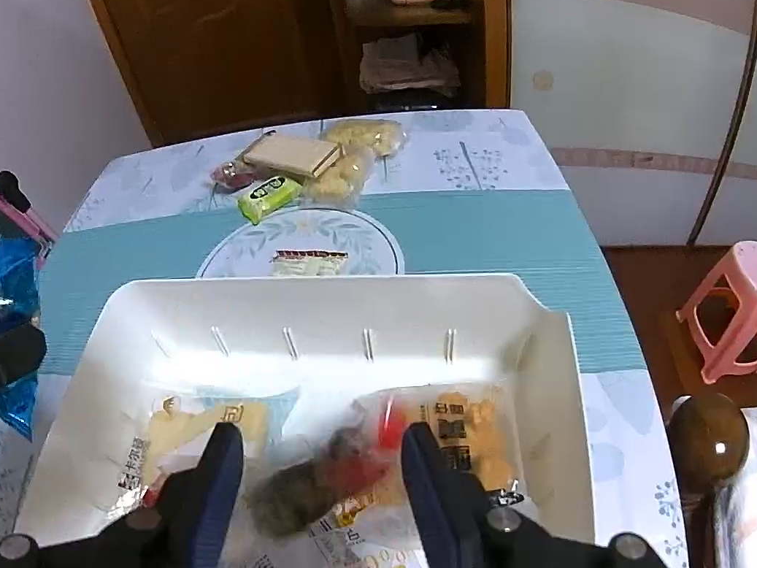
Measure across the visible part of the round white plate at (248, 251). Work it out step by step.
Physical span ≈ 18.5 cm
Edge pixels: (219, 243), (396, 240)
Span in the image = √((396 − 219)² + (243 − 240)²) = 177 px
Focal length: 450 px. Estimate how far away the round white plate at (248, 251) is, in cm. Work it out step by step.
Distance = focal length × physical span / span in the image = 450 × 18.5 / 177 = 47.0 cm
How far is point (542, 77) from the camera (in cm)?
82.1
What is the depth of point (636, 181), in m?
0.99
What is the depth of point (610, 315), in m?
0.32
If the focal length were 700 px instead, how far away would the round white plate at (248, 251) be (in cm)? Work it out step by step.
Distance = focal length × physical span / span in the image = 700 × 18.5 / 177 = 73.2 cm
